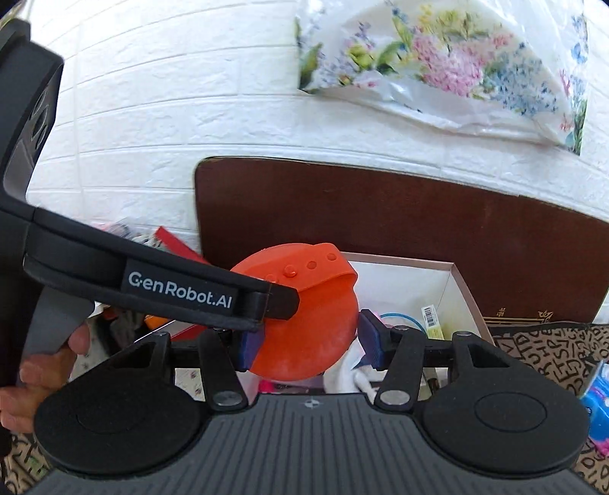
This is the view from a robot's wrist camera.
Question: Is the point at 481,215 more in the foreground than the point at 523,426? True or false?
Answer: false

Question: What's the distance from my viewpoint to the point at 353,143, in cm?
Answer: around 38.1 centimetres

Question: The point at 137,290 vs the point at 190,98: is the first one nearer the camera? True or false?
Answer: true

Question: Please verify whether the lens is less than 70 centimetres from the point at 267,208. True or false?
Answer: true

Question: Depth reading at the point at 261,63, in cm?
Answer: around 34.1 centimetres

